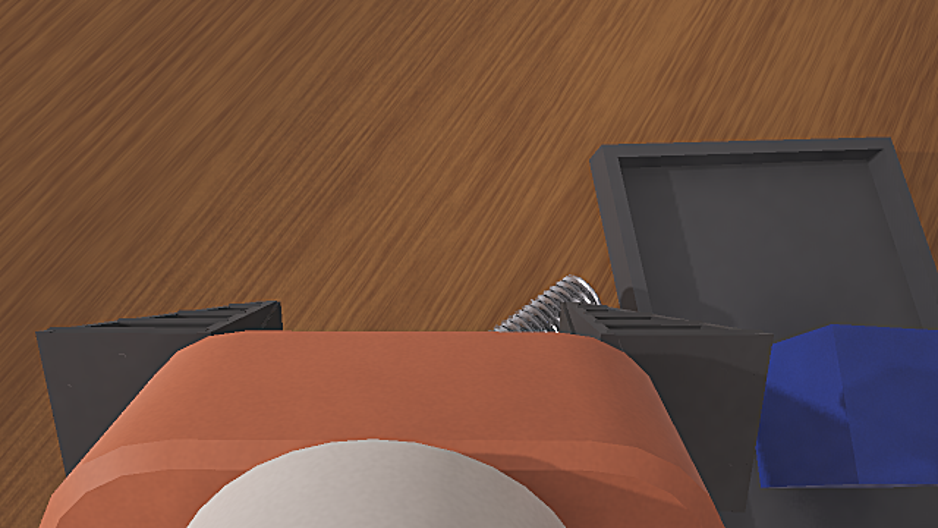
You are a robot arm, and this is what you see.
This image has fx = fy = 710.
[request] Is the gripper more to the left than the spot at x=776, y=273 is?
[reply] Yes.
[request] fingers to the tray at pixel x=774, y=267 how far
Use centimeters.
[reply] Approx. 18.4cm.
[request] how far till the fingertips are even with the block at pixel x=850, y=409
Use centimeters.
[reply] Approx. 3.8cm.
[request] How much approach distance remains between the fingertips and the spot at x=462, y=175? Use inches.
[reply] Approx. 4.6in.
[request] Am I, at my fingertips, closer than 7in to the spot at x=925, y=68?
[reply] No.
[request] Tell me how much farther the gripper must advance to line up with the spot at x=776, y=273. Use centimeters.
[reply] Approx. 11.7cm.
